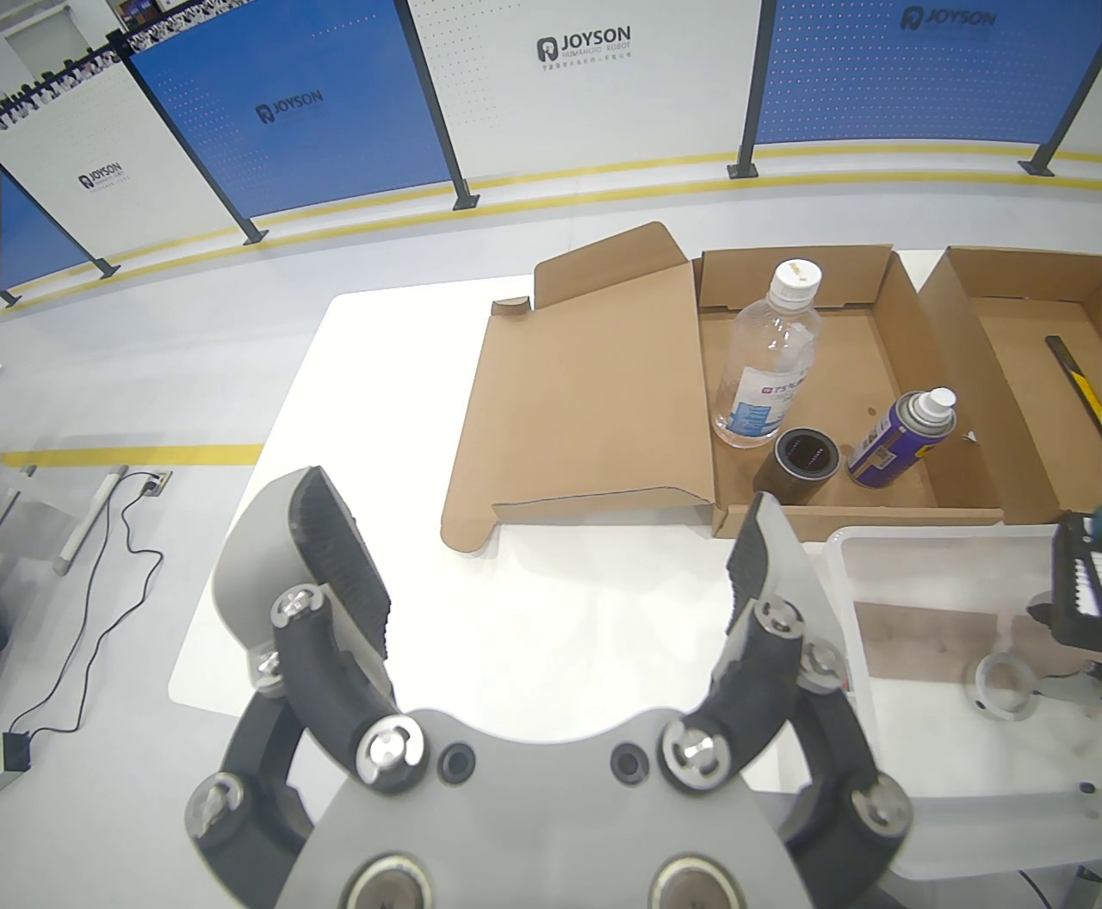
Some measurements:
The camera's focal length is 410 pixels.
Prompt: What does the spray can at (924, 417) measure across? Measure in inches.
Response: The spray can at (924, 417): about 1.7 in.

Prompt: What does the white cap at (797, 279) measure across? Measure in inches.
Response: The white cap at (797, 279): about 1.1 in.

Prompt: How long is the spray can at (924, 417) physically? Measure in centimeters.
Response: 11.0 cm or so.

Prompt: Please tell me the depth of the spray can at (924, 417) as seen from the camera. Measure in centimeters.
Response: It's about 29.4 cm away.

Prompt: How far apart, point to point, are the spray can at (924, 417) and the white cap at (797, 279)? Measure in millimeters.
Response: It comes to 146 mm.

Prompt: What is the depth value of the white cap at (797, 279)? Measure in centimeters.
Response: Estimated at 27.1 cm.

